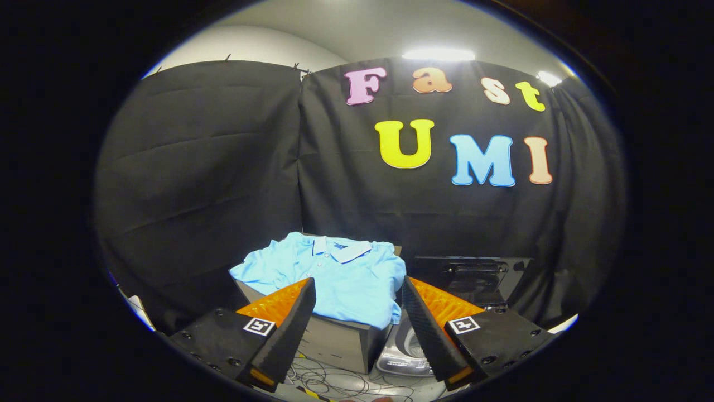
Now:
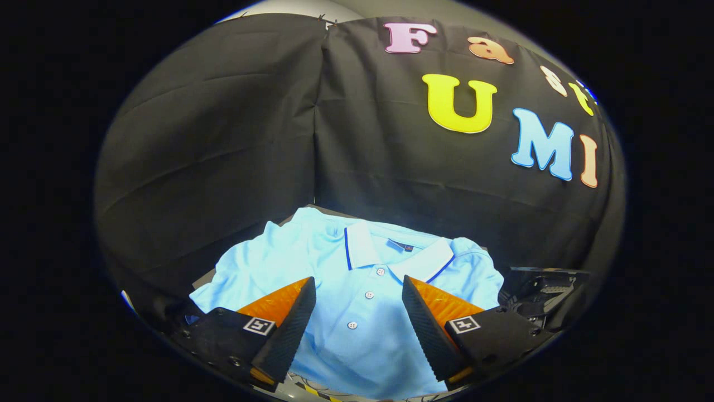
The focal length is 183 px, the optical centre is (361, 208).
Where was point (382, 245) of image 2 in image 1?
[331, 247]
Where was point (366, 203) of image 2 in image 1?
[342, 233]
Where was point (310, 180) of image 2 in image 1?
[299, 219]
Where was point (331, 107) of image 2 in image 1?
[309, 160]
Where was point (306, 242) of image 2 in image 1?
[292, 247]
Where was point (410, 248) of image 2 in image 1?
[344, 247]
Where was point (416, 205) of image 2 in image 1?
[381, 230]
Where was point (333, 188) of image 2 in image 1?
[317, 224]
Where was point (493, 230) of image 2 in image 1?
[450, 242]
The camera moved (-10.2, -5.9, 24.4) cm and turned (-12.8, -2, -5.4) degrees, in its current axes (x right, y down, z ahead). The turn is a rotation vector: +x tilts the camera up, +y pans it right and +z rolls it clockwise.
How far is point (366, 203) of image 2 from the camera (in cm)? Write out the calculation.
Same point in image 1: (342, 233)
Lens distortion: small
Without the rotation = (342, 233) rotated by (12.8, 2, 5.4) degrees = (348, 190)
Disparity in x = 348 - 366 = -18 px
Pixels from centre = 348 - 361 = -13 px
Depth = (focal length * move right - pixels from centre * move ahead) / disparity = (183 * (-10.2) - (-13) * 24.4) / (-18) = (-1866.6 - (-317.2)) / (-18) = -1549.4 / (-18) = 86.1 cm
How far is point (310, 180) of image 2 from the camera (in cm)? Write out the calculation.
Same point in image 1: (299, 219)
Lens distortion: small
Without the rotation = (299, 219) rotated by (12.8, 2, 5.4) degrees = (306, 172)
Disparity in y = 172 - 180 = -8 px, too small to triangulate
Depth by eye: about 82.3 cm
